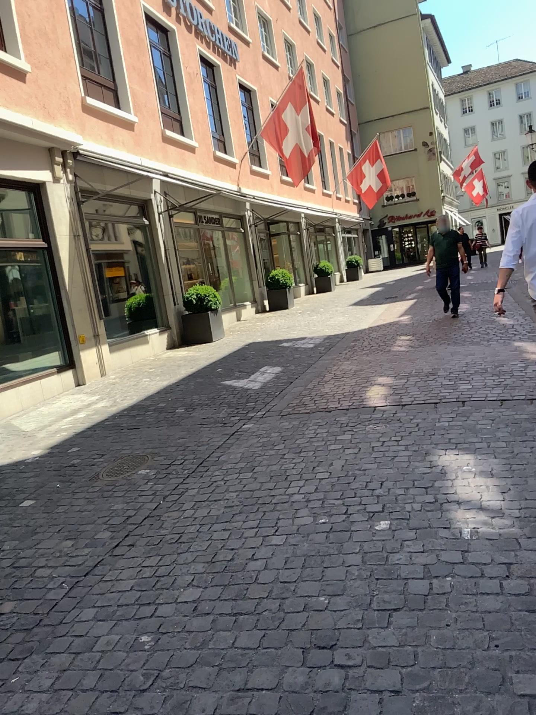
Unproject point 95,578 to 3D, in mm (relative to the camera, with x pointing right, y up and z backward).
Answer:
(-817, -1045, -2803)

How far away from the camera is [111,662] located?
7.03ft

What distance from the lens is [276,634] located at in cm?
212

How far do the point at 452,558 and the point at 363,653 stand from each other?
0.68 m

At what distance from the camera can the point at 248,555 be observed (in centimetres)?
275

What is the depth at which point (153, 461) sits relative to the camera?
14.6 feet

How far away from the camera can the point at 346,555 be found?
259 centimetres

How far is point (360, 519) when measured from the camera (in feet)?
9.59

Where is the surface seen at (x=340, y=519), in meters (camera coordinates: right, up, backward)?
(0.35, -0.81, -2.96)

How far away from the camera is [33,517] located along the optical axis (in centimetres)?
370

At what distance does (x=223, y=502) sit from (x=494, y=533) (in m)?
1.51

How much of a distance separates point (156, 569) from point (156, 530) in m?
0.46

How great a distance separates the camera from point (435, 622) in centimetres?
205

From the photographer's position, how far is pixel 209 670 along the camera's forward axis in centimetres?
199

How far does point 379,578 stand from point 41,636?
1373 millimetres

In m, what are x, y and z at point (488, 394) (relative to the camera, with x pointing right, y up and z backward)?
(1.80, -0.32, -4.91)
